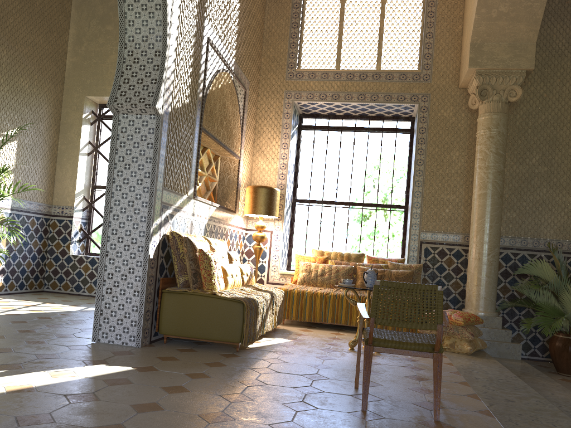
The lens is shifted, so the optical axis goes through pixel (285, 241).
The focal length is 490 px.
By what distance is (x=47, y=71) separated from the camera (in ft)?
38.9

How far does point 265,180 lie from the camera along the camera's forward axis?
1146cm

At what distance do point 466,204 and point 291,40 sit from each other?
547 cm

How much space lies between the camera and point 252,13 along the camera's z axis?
34.9ft

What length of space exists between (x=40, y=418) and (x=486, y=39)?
9.79 metres

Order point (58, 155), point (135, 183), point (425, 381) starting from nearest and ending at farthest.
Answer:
1. point (425, 381)
2. point (135, 183)
3. point (58, 155)

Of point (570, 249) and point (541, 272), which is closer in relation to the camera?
point (541, 272)

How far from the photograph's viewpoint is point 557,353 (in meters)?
8.86

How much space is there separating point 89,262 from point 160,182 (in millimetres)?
6346

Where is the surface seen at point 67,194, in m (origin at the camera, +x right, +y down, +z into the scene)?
(-5.44, -1.17, 12.33)

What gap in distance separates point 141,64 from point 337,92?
5648mm

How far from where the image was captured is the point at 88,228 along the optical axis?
12851 mm

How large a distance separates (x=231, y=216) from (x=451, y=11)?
21.8 feet

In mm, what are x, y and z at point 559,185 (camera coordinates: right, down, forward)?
(5727, -1167, 10337)

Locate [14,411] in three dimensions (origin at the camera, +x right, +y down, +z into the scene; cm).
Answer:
(-208, 130, 379)

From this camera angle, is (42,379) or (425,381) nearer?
(42,379)

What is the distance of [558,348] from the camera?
8848 millimetres

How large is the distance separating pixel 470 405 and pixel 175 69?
571 cm

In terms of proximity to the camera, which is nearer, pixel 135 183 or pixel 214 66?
pixel 135 183

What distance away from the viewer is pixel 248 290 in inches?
317

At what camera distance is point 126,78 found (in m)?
6.65

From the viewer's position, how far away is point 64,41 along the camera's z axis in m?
12.4

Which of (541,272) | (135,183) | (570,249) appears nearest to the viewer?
(135,183)
